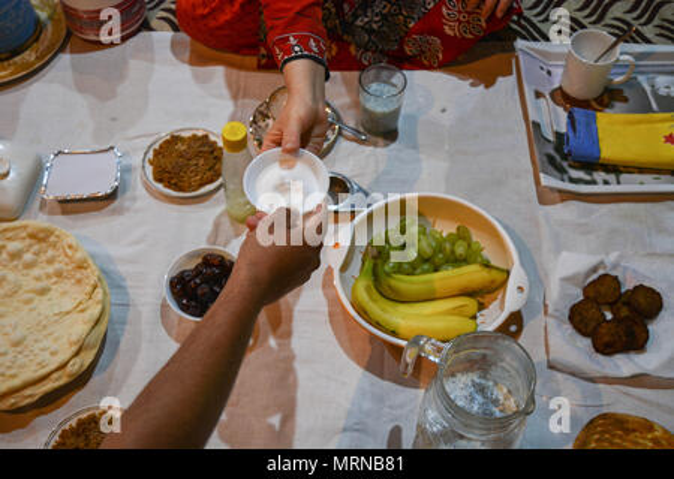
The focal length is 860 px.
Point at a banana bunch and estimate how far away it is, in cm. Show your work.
Position in the image: (411, 312)
Edges: (351, 292), (475, 328)
Span in pixels = √((475 − 351)² + (328 − 292)²) = 129 px
Actual span ≈ 18.6 cm
Depth = focal length × actual span / span in pixels = 860 × 18.6 / 129 = 124.0 cm
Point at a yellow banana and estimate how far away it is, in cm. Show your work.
Position in the image: (439, 282)
Edges: (376, 286), (506, 279)
Span in pixels = √((506 − 376)² + (286 − 279)²) = 130 px
Actual span ≈ 19.1 cm
Depth = focal length × actual span / span in pixels = 860 × 19.1 / 130 = 126.4 cm
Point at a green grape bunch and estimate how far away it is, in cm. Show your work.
Position in the image: (429, 249)
Edges: (375, 246), (483, 250)
Span in pixels = √((483 − 375)² + (250 − 246)²) = 108 px
Actual span ≈ 16.2 cm
Depth = focal length × actual span / span in pixels = 860 × 16.2 / 108 = 129.0 cm
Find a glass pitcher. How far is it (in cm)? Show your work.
Position in the image: (474, 391)
Edges: (420, 409), (535, 370)
Span in pixels = √((535 − 420)² + (409 − 370)²) = 121 px
Actual span ≈ 15.7 cm
Depth = focal length × actual span / span in pixels = 860 × 15.7 / 121 = 111.6 cm
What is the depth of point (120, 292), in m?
1.334
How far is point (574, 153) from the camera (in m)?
1.438
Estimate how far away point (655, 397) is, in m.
1.247
